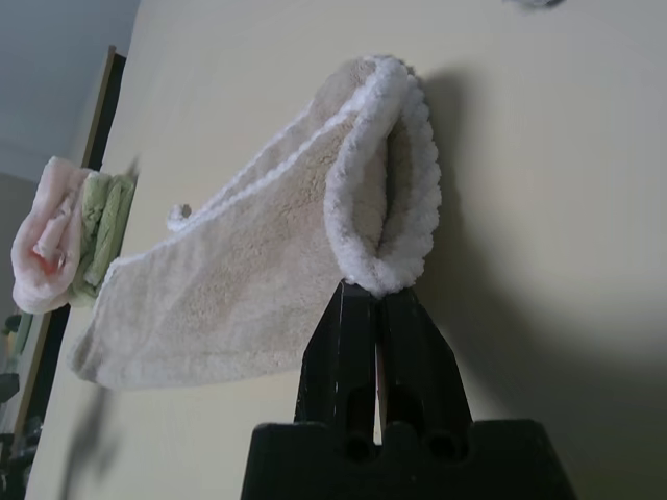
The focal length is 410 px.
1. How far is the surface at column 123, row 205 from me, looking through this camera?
0.517 m
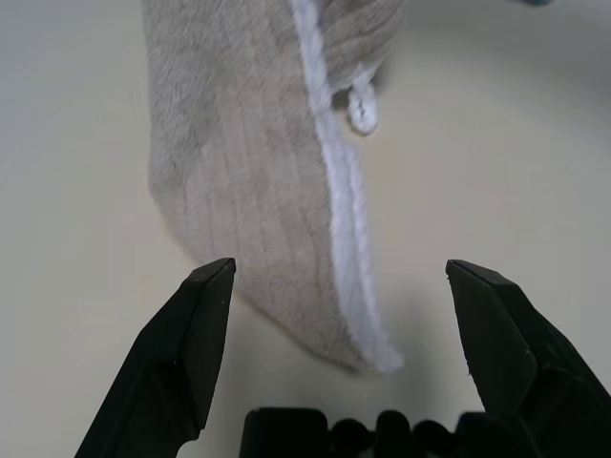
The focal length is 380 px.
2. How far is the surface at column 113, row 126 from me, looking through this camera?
0.277 m
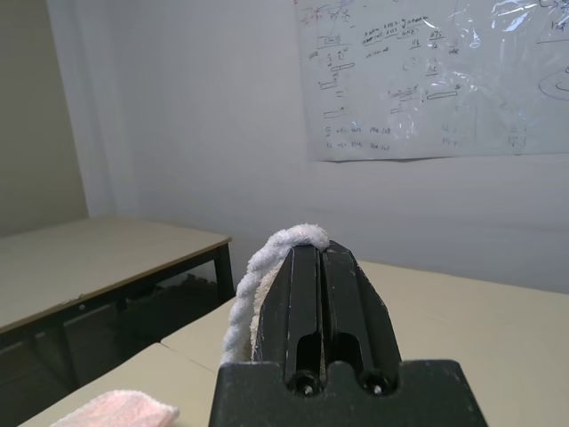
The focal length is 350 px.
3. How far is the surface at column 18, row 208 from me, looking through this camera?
1.989 m
